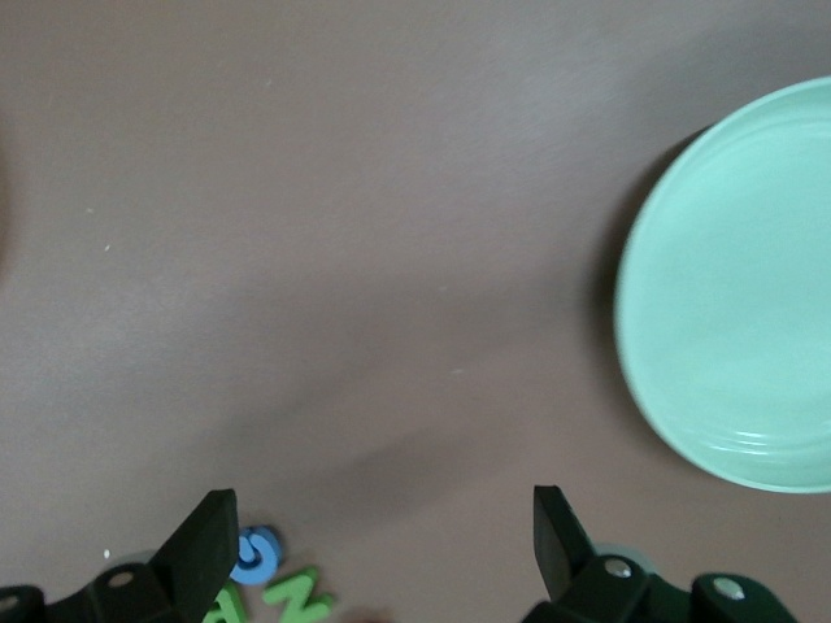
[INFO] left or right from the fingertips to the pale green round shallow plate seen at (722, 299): Right
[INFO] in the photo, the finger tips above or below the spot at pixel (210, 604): Above
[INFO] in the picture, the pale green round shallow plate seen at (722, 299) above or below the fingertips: Above
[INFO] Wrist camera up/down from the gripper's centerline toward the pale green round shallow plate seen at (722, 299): Up
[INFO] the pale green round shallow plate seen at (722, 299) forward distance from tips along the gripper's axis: 10.0 cm
